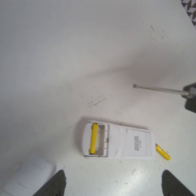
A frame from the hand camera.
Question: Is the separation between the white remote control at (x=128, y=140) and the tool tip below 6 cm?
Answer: no

